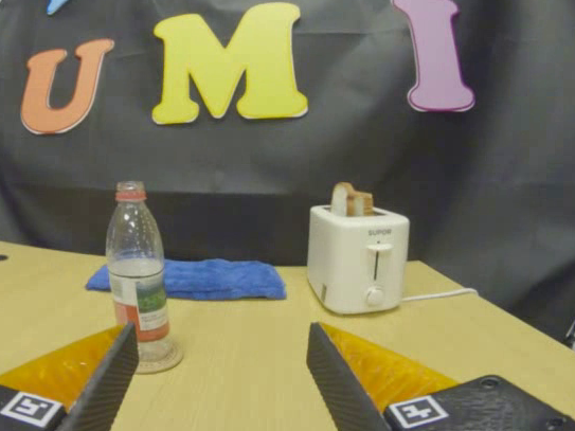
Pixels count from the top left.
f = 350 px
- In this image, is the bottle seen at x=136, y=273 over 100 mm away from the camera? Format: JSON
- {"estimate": true}
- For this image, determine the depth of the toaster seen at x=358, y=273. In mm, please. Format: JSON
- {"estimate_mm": 471}
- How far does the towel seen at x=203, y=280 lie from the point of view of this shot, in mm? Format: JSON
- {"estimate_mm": 586}
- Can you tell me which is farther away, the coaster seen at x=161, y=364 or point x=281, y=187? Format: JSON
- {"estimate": "point x=281, y=187"}
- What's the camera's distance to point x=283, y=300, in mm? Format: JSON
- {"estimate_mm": 561}
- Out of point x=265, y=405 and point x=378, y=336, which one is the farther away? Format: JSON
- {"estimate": "point x=378, y=336"}
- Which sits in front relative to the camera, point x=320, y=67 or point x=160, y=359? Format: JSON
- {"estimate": "point x=160, y=359"}
